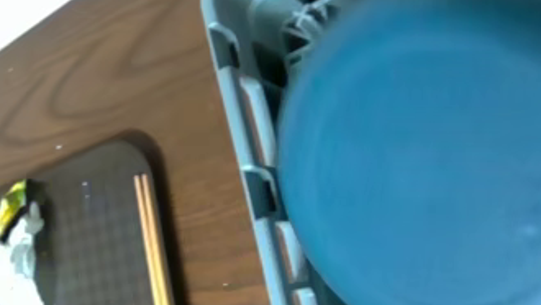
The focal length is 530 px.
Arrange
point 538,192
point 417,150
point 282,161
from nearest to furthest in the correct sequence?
point 538,192
point 417,150
point 282,161

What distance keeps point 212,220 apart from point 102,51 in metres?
0.21

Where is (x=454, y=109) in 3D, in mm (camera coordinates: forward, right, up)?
(236, 74, 17)

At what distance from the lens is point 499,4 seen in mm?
231

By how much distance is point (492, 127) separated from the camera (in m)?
0.23

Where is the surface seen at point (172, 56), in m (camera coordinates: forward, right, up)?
(0.475, -0.088, 0.086)

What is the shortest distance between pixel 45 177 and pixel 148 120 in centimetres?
14.4

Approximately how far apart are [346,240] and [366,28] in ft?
0.33

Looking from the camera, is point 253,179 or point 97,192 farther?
point 97,192

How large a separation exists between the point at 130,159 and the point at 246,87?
0.18 meters

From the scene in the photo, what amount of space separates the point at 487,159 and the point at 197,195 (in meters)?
0.26

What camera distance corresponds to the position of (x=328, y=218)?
0.897 ft

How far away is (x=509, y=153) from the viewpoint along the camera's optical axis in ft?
0.75

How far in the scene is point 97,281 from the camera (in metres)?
0.48

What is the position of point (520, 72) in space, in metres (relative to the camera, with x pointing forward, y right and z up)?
(0.223, 0.093, 0.030)

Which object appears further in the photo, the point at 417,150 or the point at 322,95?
the point at 322,95

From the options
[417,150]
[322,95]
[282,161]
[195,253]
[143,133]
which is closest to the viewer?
[417,150]

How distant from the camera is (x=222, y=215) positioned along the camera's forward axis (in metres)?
0.43

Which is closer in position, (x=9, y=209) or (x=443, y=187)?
(x=443, y=187)

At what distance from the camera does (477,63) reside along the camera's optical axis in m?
0.23

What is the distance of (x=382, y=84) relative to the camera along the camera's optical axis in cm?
24.9

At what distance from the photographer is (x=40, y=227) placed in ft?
1.68

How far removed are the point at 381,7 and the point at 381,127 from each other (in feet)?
0.18
